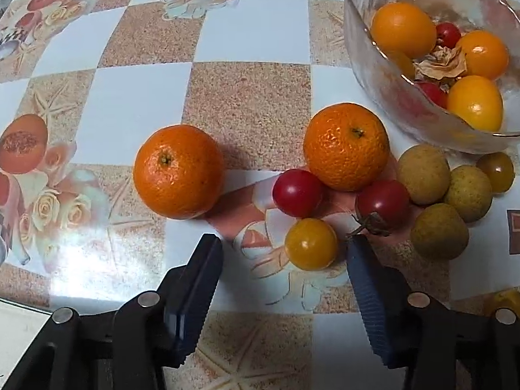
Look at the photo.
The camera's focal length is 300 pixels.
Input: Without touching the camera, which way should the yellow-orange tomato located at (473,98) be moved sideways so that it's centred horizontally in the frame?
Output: left
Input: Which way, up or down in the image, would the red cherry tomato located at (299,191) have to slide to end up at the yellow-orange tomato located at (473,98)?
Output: up
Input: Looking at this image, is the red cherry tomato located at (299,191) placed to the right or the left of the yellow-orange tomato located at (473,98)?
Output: left
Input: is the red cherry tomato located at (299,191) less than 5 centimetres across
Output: yes
